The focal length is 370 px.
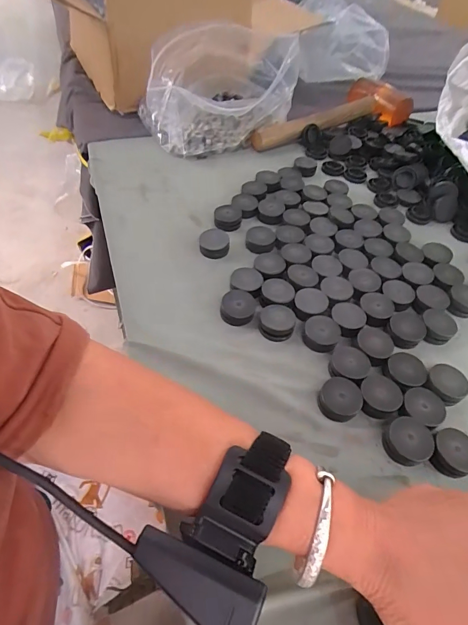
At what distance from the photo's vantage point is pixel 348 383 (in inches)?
12.05

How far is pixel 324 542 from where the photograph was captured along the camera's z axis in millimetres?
177

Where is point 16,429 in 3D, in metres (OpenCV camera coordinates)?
(-0.112, 0.061, 0.192)

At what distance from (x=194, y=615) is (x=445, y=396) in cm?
25.0

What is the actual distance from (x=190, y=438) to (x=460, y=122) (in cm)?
59.6

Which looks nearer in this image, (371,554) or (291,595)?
(371,554)

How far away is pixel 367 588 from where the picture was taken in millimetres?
173

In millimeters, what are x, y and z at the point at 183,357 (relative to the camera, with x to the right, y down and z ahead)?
(-45, 39, 327)

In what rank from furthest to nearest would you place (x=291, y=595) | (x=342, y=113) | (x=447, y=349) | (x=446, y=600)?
(x=342, y=113) > (x=447, y=349) > (x=291, y=595) > (x=446, y=600)

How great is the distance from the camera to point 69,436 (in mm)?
196

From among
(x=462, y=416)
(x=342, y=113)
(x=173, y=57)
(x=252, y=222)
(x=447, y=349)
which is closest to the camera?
(x=462, y=416)

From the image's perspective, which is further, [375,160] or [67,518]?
[375,160]

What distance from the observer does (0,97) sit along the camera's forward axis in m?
2.24

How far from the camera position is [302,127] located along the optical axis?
0.58 m

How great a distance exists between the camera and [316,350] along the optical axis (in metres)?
0.34

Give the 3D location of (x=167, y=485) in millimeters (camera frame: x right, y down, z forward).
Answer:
(-34, 90, 193)

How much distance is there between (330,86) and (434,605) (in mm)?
860

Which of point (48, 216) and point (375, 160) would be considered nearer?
point (375, 160)

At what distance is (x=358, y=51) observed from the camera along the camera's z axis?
0.81 metres

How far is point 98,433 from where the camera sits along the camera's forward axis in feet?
0.64

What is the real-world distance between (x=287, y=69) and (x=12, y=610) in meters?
0.65

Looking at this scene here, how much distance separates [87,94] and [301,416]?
2.159 ft

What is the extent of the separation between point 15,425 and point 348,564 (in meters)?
0.18
